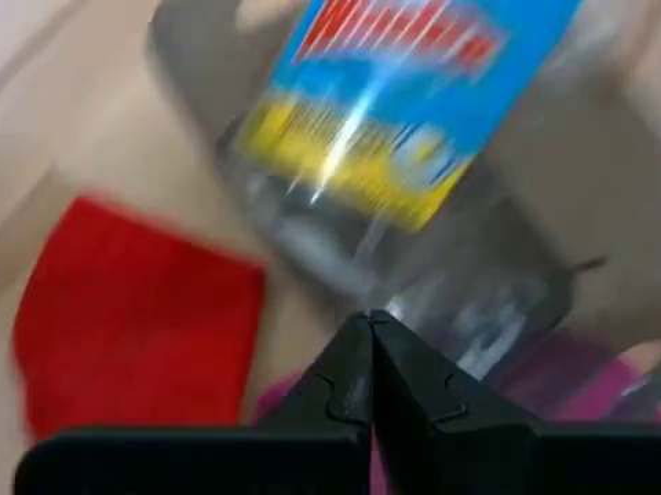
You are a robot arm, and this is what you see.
pixel x=587, y=81 depth (from camera) (centimeters): 26
direct distance pixel x=365, y=349–pixel x=230, y=158 (centimeters): 16
range to pixel x=365, y=349 (centimeters): 8
viewer distance to pixel x=230, y=158 (centimeters): 22
measured distance pixel x=0, y=153 to pixel x=236, y=259 (centimeters): 12
sensor-to-pixel x=643, y=387 distance (centimeters): 22
